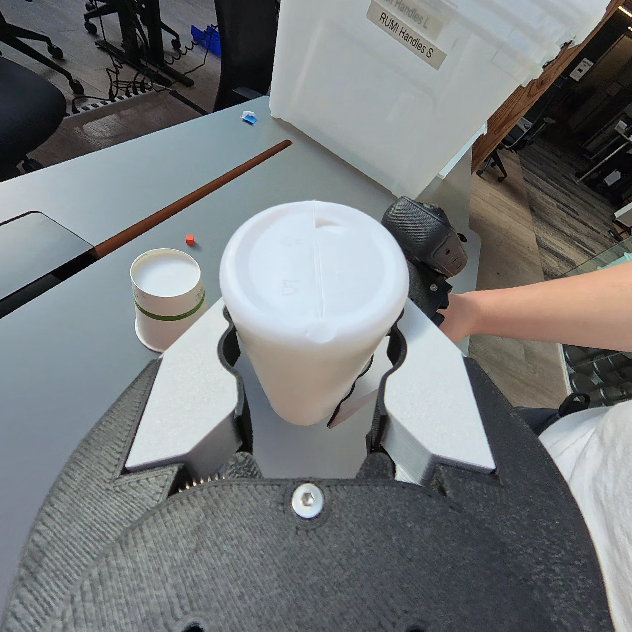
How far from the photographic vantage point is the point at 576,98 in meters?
4.982

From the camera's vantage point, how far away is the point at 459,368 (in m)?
0.084

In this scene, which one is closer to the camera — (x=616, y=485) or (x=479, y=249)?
(x=616, y=485)

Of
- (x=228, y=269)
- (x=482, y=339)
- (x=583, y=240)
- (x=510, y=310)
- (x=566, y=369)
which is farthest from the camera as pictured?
(x=583, y=240)

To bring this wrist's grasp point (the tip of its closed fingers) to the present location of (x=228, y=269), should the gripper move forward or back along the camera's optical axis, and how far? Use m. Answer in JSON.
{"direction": "back", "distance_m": 0.056}

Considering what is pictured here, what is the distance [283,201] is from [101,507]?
1.890 ft

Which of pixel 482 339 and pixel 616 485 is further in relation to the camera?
pixel 482 339

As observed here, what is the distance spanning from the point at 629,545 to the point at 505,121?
227.1cm

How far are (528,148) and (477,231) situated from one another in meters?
4.046

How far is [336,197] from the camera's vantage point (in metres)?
0.631

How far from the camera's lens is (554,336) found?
269 mm

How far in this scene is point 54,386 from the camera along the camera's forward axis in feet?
0.910

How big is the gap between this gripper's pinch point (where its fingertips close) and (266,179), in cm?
51.6

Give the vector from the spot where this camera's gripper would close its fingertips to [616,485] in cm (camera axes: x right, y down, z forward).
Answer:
(22.8, 14.2, 4.8)

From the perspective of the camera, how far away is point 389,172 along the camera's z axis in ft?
2.220

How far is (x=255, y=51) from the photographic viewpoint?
115.5 cm

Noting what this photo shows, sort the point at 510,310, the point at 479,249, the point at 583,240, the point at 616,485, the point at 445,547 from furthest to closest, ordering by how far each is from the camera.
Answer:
1. the point at 583,240
2. the point at 479,249
3. the point at 510,310
4. the point at 616,485
5. the point at 445,547

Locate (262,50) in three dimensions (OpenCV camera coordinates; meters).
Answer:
(-0.242, -1.201, 1.201)

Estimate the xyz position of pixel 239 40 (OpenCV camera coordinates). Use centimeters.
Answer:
(-30.0, -108.4, 104.4)

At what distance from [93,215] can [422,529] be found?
0.523 meters

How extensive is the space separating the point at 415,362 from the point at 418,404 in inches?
0.67

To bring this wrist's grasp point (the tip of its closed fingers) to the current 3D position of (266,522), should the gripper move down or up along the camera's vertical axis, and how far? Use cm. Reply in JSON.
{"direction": "down", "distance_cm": 5.1}

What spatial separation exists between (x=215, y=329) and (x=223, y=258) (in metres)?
0.027

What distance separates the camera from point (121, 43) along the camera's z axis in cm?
204.6

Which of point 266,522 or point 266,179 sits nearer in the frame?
point 266,522

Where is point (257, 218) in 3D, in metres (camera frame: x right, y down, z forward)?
(-0.024, -0.040, 0.110)

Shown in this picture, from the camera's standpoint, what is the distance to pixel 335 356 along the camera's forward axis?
9.8 centimetres
